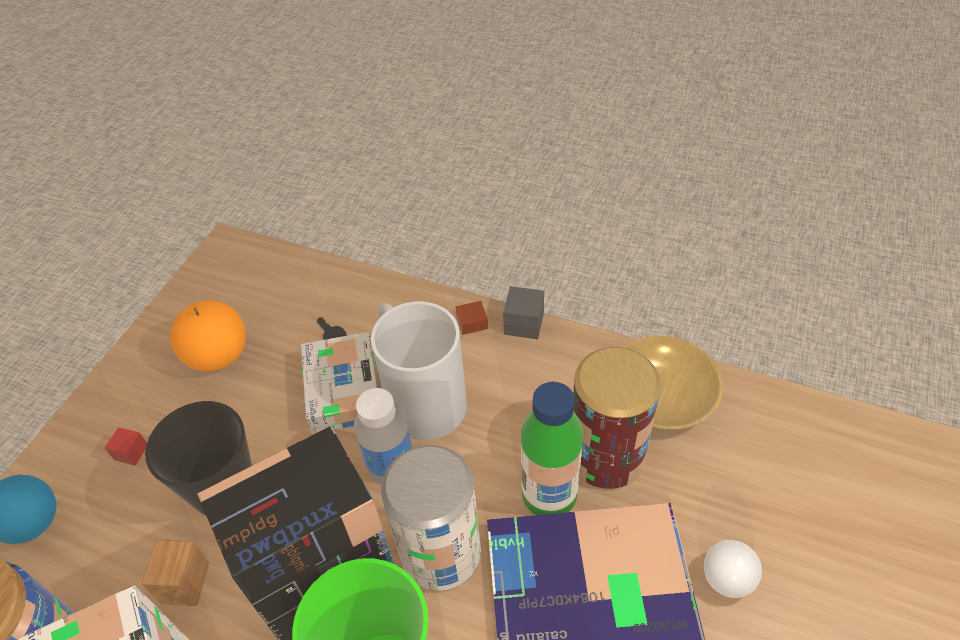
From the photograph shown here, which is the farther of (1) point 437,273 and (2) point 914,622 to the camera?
(1) point 437,273

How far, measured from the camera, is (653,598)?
0.621 meters

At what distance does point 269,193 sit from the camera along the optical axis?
79.65 inches

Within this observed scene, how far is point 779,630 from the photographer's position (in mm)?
613

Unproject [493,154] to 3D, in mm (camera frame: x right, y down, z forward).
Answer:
(35, -426, 2079)

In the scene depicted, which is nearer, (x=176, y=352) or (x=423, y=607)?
(x=423, y=607)

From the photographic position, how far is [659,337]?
0.763m

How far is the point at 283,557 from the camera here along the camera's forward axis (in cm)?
51.1

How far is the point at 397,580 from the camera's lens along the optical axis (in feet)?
1.810

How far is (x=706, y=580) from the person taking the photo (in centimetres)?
64.0

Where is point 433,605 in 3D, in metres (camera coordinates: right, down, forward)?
(-0.037, 0.226, 0.638)

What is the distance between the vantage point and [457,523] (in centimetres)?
56.4

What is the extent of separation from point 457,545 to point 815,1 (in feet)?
7.972

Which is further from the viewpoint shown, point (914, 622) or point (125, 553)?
point (125, 553)

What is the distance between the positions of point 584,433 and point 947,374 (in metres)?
1.266

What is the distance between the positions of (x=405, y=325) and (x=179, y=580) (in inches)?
10.69

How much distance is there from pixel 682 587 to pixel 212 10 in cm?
252.4
